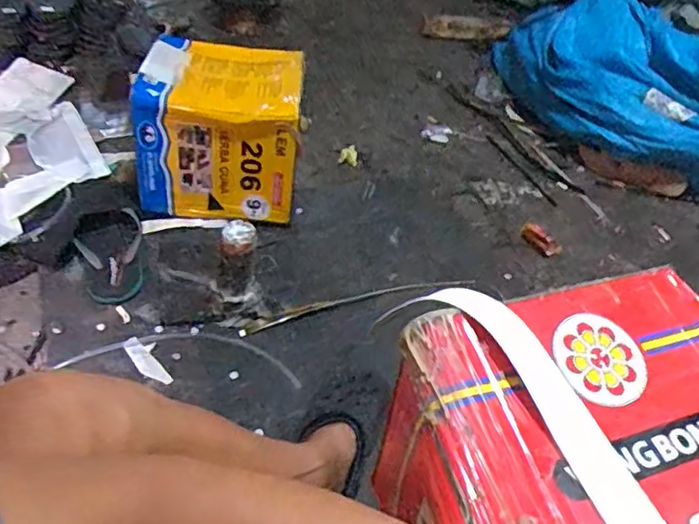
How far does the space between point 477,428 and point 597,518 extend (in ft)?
0.271

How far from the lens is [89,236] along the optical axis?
0.973 metres

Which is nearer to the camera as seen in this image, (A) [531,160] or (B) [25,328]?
(B) [25,328]

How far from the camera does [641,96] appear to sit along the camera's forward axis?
3.869 feet

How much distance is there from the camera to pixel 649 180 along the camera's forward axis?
50.10 inches

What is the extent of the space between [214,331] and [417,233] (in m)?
0.418

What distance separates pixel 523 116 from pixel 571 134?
0.153m

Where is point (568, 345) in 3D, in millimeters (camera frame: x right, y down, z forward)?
(150, 57, 419)

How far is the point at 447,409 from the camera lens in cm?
37.8

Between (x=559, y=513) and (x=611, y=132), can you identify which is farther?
(x=611, y=132)

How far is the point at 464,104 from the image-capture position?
4.986 feet

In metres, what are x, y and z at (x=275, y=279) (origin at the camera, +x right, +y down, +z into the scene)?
(-0.117, 0.028, 0.975)

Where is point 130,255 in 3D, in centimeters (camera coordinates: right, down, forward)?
(-34.7, -1.0, 97.0)

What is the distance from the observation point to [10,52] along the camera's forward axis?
1268 millimetres

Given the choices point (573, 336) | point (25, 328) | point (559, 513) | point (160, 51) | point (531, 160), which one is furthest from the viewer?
point (531, 160)

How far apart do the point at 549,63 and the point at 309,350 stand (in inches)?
34.50

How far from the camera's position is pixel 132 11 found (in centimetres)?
127.9

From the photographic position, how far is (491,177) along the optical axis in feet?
4.137

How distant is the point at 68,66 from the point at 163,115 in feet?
1.673

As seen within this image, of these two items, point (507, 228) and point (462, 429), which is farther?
point (507, 228)

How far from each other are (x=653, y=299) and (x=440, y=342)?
17.7 cm

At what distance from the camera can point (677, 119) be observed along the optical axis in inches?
46.02

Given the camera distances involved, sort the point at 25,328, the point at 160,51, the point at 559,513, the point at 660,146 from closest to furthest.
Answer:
1. the point at 559,513
2. the point at 25,328
3. the point at 160,51
4. the point at 660,146
